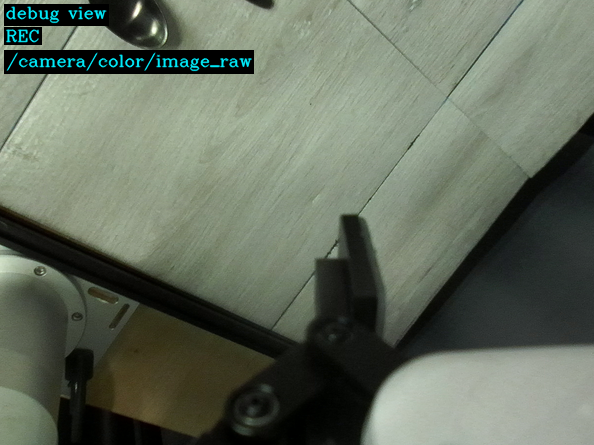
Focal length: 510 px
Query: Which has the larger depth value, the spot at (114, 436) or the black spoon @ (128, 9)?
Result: It would be the spot at (114, 436).
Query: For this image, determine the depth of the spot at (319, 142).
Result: It's 0.488 m away.
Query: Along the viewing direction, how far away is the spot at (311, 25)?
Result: I'd estimate 0.441 m.
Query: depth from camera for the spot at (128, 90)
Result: Around 0.417 m.
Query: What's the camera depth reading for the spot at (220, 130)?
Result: Estimated at 0.453 m.
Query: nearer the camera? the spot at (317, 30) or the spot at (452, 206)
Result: the spot at (317, 30)
